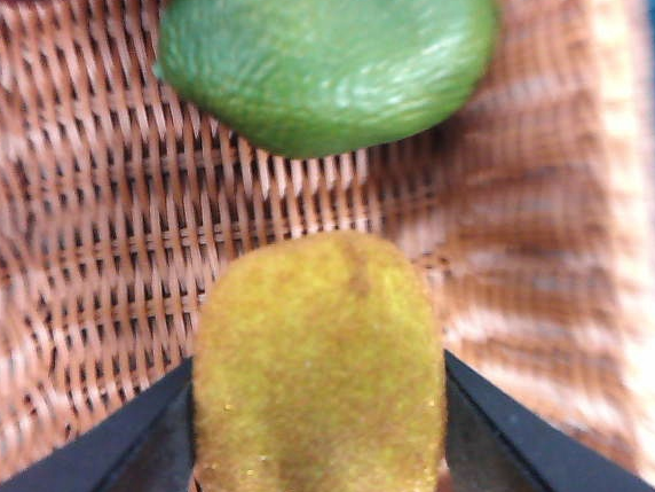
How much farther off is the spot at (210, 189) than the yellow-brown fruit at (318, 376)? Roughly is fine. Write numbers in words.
Seven centimetres.

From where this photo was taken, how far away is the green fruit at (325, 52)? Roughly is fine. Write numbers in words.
Twelve centimetres.

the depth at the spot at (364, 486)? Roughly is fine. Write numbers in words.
Nine centimetres.

